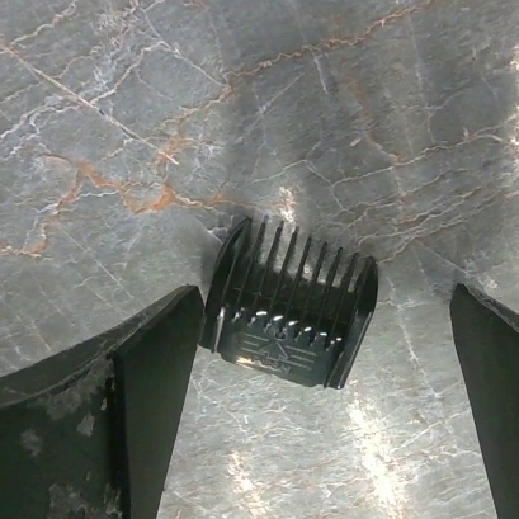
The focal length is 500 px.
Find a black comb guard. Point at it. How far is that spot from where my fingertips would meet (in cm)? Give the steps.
Where the fingertips would meet: pixel (326, 297), depth ≈ 14.9 cm
Black comb guard: pixel (279, 321), depth ≈ 14.7 cm
Forward = object depth − fingertip depth = 14.7 − 14.9 = -0.2 cm
Right of the fingertips ≈ -1.4 cm
Down from the fingertips ≈ 0.7 cm
Straight-line distance = √(forward² + right² + down²) = √((-0.2)² + (-1.4)² + 0.7²) = 1.6 cm
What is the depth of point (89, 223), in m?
0.15
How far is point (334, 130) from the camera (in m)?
0.14
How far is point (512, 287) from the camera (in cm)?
14.9
